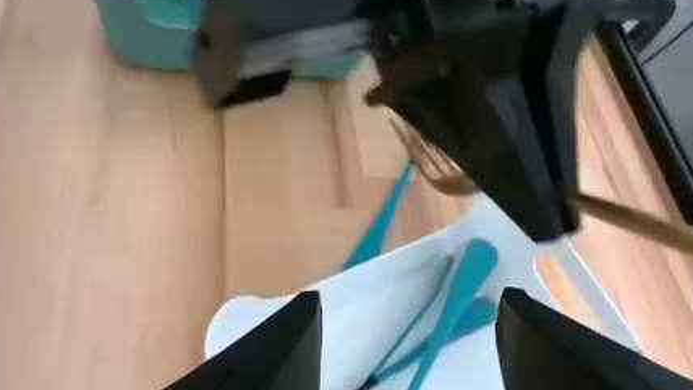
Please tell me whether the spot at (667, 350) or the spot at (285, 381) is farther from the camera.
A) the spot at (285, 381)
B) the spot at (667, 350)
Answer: B
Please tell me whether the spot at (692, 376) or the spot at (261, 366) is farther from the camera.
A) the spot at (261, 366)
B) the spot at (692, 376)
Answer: B
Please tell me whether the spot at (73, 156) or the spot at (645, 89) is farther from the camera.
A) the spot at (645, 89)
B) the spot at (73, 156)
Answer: A
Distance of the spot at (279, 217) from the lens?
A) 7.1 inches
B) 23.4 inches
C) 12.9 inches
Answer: C
